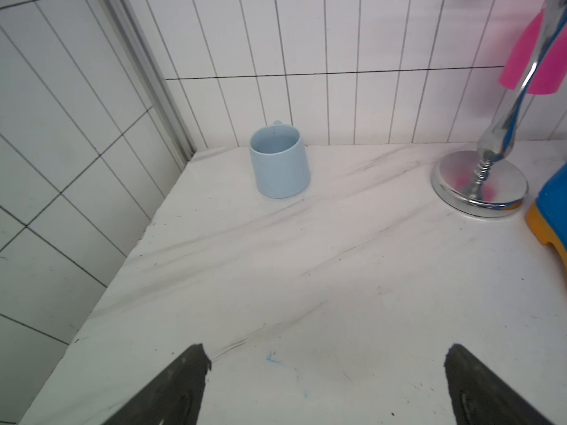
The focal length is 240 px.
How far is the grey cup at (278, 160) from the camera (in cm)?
41.2
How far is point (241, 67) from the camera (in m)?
0.462
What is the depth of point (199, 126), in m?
0.546
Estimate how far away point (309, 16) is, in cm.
39.0
